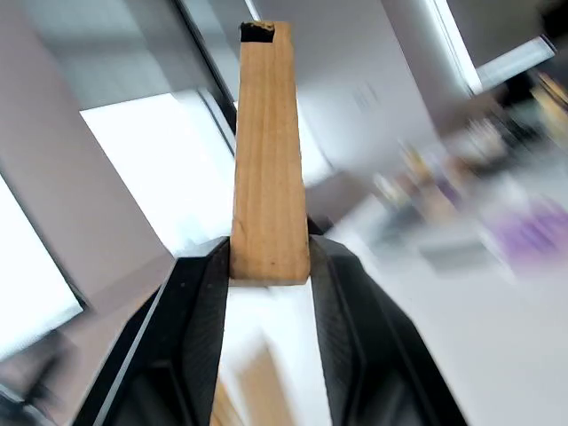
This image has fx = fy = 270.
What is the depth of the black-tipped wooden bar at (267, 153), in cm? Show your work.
Actual size ≈ 2.8 cm
Opposite edges: (235, 153), (300, 153)
Size in pixels = 300 − 235 = 65 px
Depth = focal length × actual size ÷ size in pixels = 270 × 2.8 ÷ 65 = 11.6 cm
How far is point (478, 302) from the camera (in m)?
0.43
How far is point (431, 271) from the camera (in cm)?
56.7
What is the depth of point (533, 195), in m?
0.63
